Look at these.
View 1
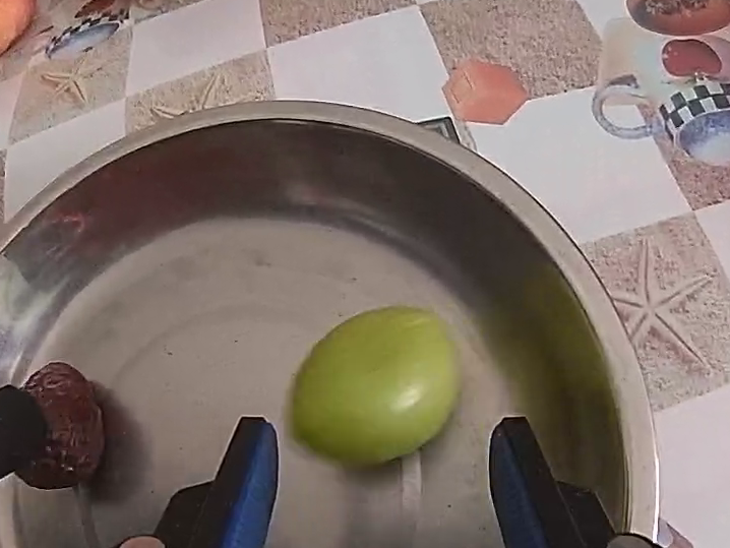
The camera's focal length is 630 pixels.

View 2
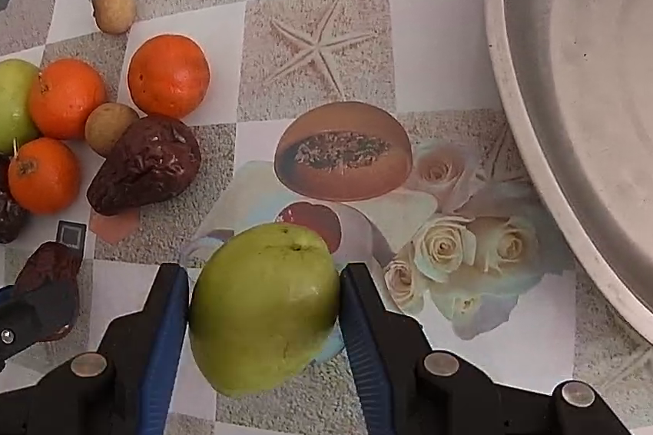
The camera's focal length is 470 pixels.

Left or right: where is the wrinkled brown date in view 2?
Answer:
left
